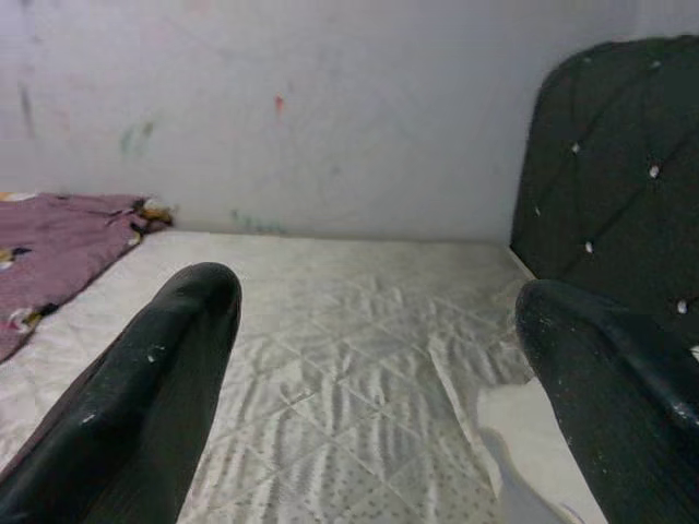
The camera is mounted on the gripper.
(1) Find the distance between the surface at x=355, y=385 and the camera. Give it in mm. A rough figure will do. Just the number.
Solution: 729
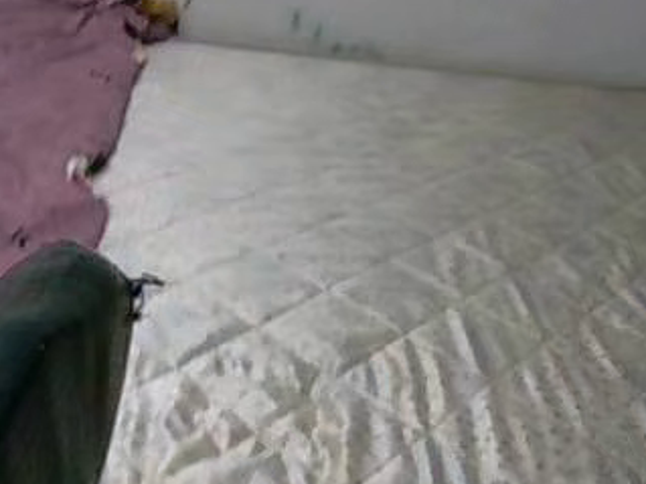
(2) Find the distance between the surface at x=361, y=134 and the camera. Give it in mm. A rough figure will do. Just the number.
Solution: 1117
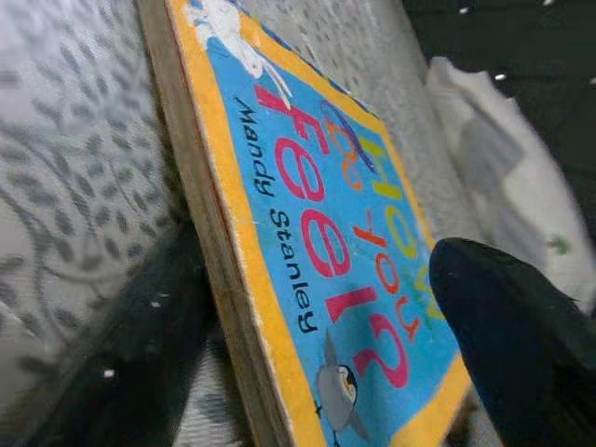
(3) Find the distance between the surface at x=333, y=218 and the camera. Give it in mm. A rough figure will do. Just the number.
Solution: 122
